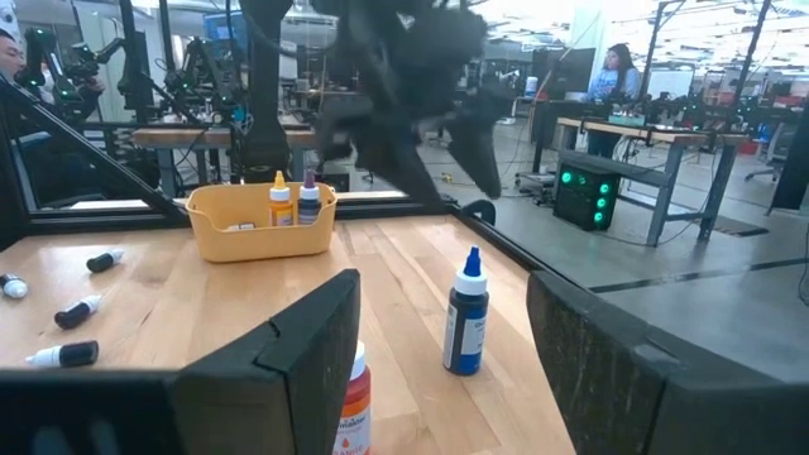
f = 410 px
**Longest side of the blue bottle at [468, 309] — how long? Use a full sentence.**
The estimated length of the blue bottle at [468, 309] is 0.117 m.

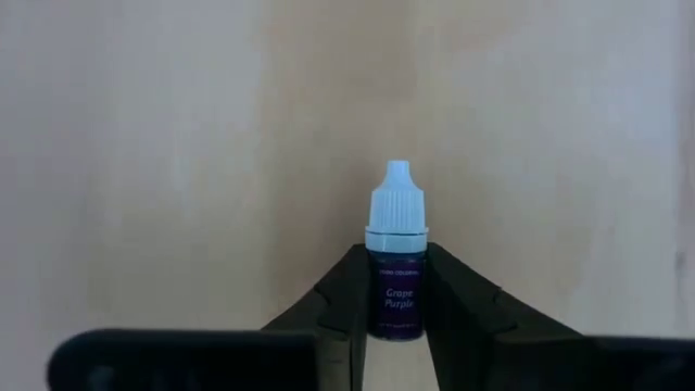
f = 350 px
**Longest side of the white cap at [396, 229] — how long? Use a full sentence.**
The estimated length of the white cap at [396, 229] is 0.023 m.

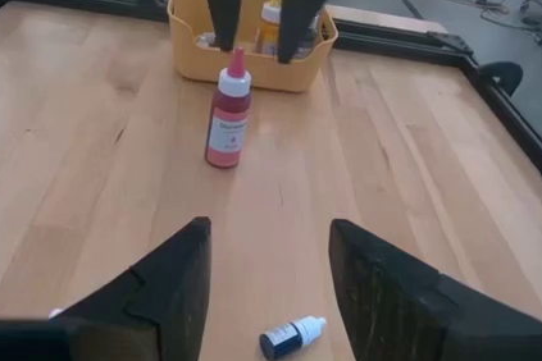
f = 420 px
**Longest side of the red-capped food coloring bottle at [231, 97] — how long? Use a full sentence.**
The estimated length of the red-capped food coloring bottle at [231, 97] is 0.115 m.

